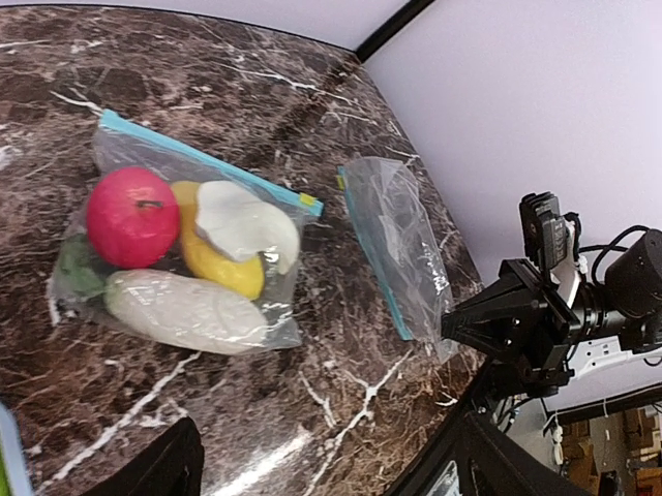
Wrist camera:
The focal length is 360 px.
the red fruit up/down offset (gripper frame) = 0.9 inches up
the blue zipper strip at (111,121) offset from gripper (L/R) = 7.5 inches left
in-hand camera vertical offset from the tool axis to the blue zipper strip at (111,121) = 3.3 inches up
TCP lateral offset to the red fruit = 5.4 inches left
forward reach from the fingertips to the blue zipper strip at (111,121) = 8.7 inches
